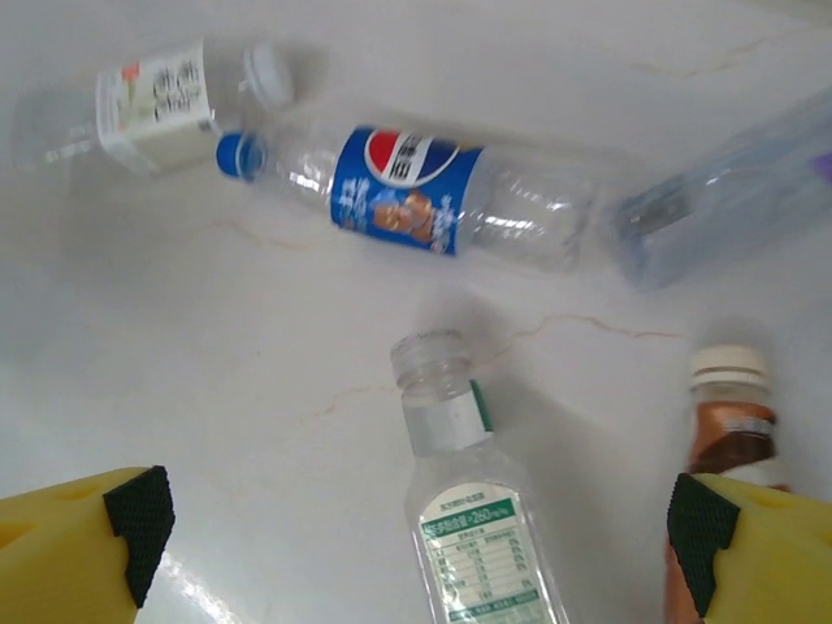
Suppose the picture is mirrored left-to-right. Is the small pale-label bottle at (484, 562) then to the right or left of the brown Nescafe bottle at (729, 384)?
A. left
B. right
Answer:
B
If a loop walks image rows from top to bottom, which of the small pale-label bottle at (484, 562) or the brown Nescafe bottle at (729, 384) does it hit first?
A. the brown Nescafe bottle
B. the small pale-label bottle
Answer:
A
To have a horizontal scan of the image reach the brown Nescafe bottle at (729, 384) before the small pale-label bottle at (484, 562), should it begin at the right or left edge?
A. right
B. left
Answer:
A
